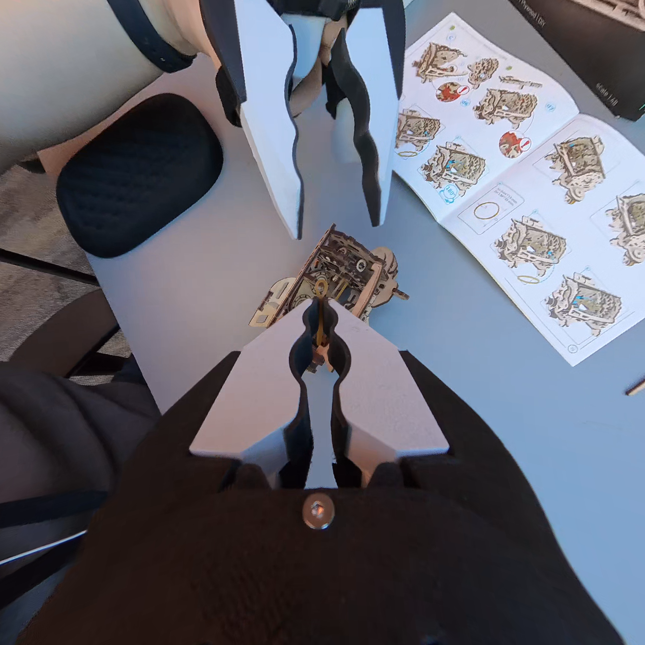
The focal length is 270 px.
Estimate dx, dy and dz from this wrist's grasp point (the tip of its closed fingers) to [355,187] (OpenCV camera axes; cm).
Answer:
(3.2, -11.3, 9.9)

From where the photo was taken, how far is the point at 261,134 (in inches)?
5.09

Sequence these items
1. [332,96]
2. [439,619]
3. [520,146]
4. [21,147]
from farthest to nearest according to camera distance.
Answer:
[21,147] > [520,146] > [332,96] > [439,619]

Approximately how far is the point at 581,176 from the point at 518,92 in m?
0.088

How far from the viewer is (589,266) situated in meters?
0.208

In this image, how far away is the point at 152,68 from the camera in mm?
220

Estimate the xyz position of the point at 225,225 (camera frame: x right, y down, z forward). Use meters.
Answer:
(-0.097, -0.097, 0.271)

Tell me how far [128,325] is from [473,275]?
0.332m

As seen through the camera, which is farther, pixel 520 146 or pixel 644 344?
pixel 520 146

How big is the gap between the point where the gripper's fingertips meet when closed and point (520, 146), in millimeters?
226

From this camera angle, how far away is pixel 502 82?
0.233 metres

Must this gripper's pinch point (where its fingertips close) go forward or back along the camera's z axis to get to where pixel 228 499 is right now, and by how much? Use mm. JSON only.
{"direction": "back", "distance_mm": 101}

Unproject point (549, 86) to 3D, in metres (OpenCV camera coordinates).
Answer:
(0.187, -0.194, 0.222)

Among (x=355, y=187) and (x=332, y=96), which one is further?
(x=355, y=187)

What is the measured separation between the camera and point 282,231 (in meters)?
0.260

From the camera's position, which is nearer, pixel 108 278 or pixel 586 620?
pixel 586 620

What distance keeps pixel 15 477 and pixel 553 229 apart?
1.454 feet

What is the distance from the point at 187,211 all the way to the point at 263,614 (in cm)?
31.8

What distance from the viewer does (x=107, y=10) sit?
186 millimetres

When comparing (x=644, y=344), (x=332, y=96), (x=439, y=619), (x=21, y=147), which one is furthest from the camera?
(x=21, y=147)

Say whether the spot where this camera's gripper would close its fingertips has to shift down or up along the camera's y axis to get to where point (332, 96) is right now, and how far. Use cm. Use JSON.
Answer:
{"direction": "up", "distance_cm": 13.0}

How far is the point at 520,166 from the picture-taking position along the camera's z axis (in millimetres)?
225

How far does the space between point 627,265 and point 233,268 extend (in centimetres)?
32.2

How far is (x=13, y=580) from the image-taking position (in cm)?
16.0

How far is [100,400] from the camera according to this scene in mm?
290

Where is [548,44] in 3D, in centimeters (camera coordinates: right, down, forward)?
(19.6, -24.1, 23.5)

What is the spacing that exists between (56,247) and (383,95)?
5.516ft
